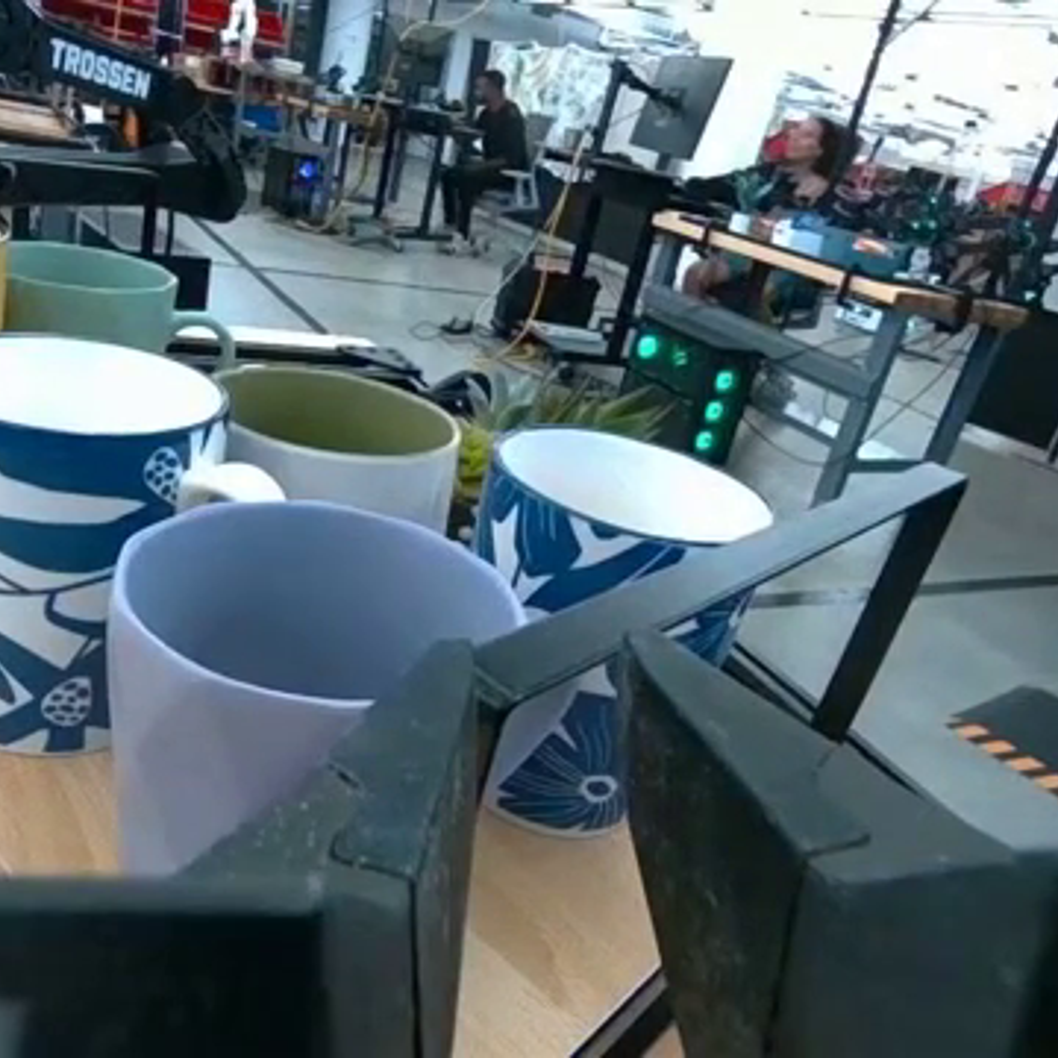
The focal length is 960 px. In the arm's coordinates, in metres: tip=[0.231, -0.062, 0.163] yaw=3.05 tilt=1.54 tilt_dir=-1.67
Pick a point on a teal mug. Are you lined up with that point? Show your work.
Teal mug: pixel (89, 292)
Spot straight below the gripper: below the image
Gap right in the image ≈ -0.156 m
Gap up in the image ≈ 0.303 m
Image right, in the arm's axes = (cos(yaw), sin(yaw)) = (cos(3.05), sin(3.05)) = (-0.996, 0.091)
Image up, in the arm's axes = (-sin(yaw), cos(yaw)) = (-0.091, -0.996)
Move = gap right * image right + gap up * image up = -0.156 * (-0.996, 0.091) + 0.303 * (-0.091, -0.996) = (0.128, -0.316) m
Goal = tip + move = (0.231, -0.062) + (0.128, -0.316) = (0.359, -0.378) m
Distance to move = sqrt(0.128^2 + (-0.316)^2) = 0.341 m
Lined up (within 0.02 m)? 0.341 >= 0.02, so no
